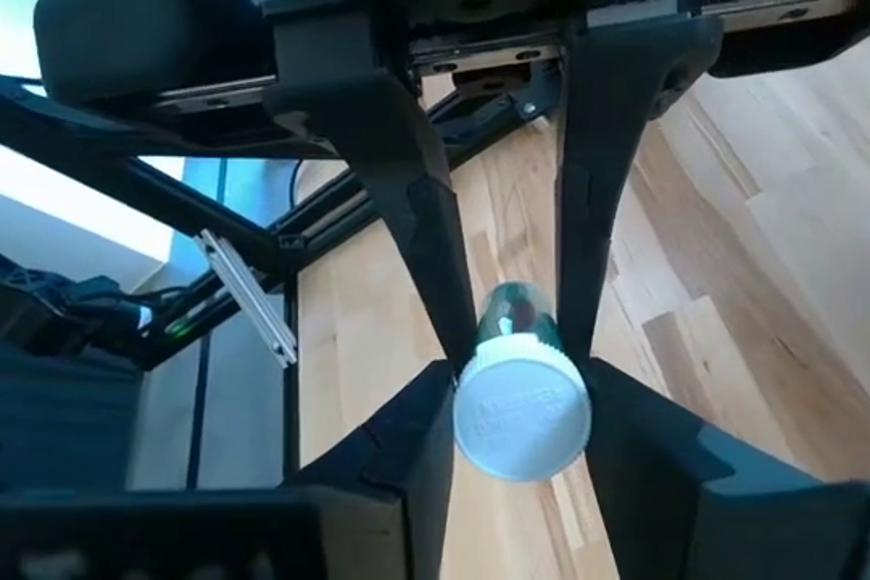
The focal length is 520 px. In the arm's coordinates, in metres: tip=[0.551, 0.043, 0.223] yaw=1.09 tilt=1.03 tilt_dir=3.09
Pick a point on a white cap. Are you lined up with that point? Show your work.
White cap: pixel (522, 416)
Spot straight below the gripper: (523, 378)
Gap right in the image ≈ 0.006 m
Gap up in the image ≈ -0.012 m
Image right, in the arm's axes = (cos(yaw), sin(yaw)) = (cos(1.09), sin(1.09)) = (0.462, 0.887)
Image up, in the arm's axes = (-sin(yaw), cos(yaw)) = (-0.887, 0.462)
Move = gap right · image right + gap up · image up = 0.006 · (0.462, 0.887) + (-0.012) · (-0.887, 0.462) = (0.013, 0.000) m
New position = tip + move = (0.551, 0.043) + (0.013, 0.000) = (0.564, 0.043) m
Distance to move = √(0.013² + 0.000²) = 0.013 m
Lined up (within 0.02 m)? 0.013 < 0.02, so yes
